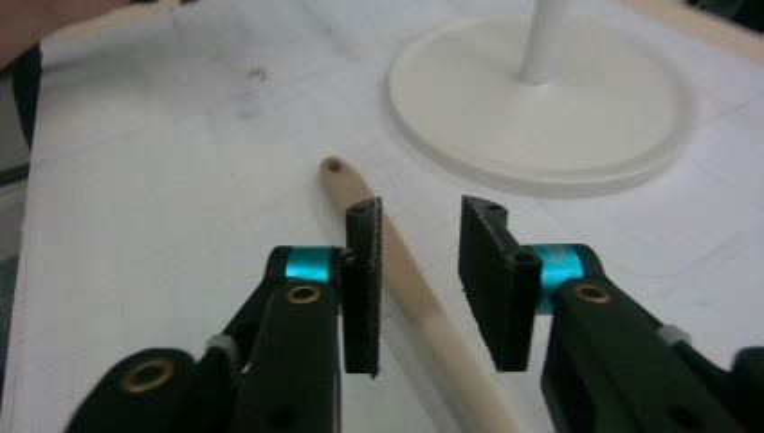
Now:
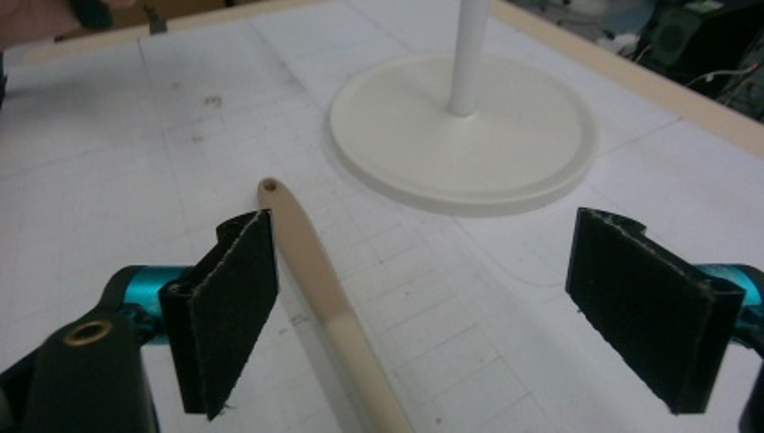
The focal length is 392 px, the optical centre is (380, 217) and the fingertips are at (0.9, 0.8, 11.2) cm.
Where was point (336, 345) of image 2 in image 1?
[430, 343]
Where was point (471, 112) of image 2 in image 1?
[546, 80]
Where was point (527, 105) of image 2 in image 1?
[608, 71]
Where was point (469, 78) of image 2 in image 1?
[549, 41]
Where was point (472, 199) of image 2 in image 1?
[561, 178]
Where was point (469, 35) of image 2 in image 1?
out of view
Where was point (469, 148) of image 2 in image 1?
[549, 121]
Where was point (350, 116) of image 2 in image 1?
[411, 87]
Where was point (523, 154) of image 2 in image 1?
[612, 127]
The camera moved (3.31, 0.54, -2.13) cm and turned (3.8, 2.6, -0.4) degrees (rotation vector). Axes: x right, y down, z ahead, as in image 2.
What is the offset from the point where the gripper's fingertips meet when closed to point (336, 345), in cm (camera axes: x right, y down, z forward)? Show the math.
Same point in image 1: (430, 343)
Lens distortion: small
Corrected for the turn = (430, 343) rotated by (-3.8, -2.6, 0.4) degrees = (412, 372)
Parallax in x = 412 - 336 = 76 px
Pixels from centre = 412 - 380 = 32 px
Depth = (focal length × move right - pixels from centre × move ahead) / parallax = (392 × 3.31 - 32 × (-2.13)) / 76 = (1297.52 - (-68.16)) / 76 = 1365.68 / 76 = 18.0 cm
Right of the camera = (x - centre x) × depth / focal length = (336 - 380) × 18.0 / 392 = -2.0 cm
Down from the camera = (y - centre y) × depth / focal length = (345 - 217) × 18.0 / 392 = 5.9 cm
From the fingertips = (right, down, depth) - fingertips = (-2.0, 5.9, 18.0) - (0.9, 0.8, 11.2) = (-2.9, 5.1, 6.8) cm
Between the fingers? no
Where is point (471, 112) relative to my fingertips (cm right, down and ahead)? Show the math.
Same point in image 1: (546, 80)
Lens distortion: small
Corrected for the turn = (546, 80) rotated by (-3.8, -2.6, 0.4) degrees = (523, 112)
Parallax in x = 523 - 471 = 52 px
Pixels from centre = 523 - 380 = 143 px
Depth = (focal length × move right - pixels from centre × move ahead) / parallax = (392 × 3.31 - 143 × (-2.13)) / 52 = (1297.52 - (-304.59)) / 52 = 1602.11 / 52 = 30.8 cm
Right of the camera = (x - centre x) × depth / focal length = (471 - 380) × 30.8 / 392 = 7.2 cm
Down from the camera = (y - centre y) × depth / focal length = (112 - 217) × 30.8 / 392 = -8.2 cm
From the fingertips = (right, down, depth) - fingertips = (7.2, -8.2, 30.8) - (0.9, 0.8, 11.2) = (6.3, -9.0, 19.6) cm
Between the fingers? no
